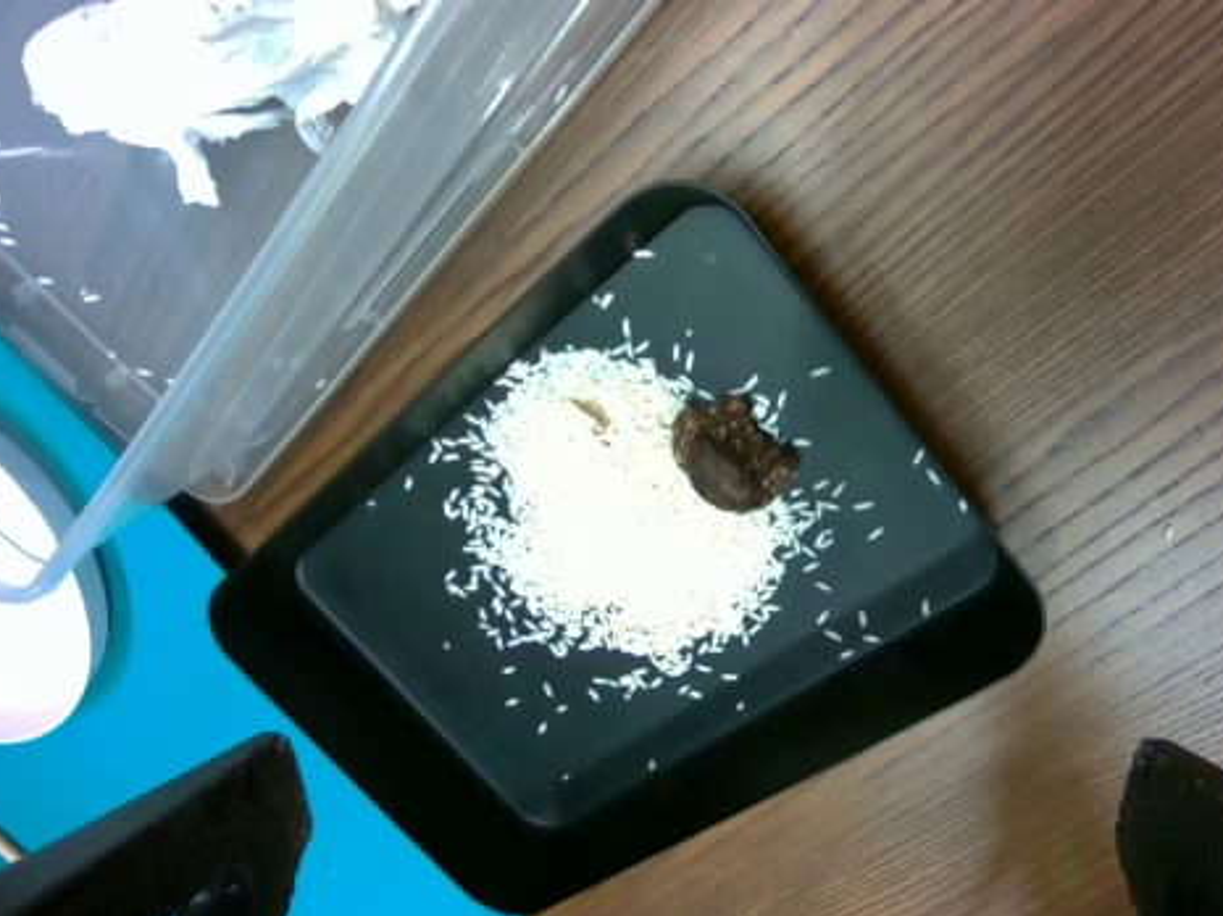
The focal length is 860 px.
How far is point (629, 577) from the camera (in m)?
0.329
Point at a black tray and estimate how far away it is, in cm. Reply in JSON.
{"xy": [537, 812], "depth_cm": 38.6}
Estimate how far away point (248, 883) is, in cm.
8.5
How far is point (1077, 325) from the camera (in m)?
0.265
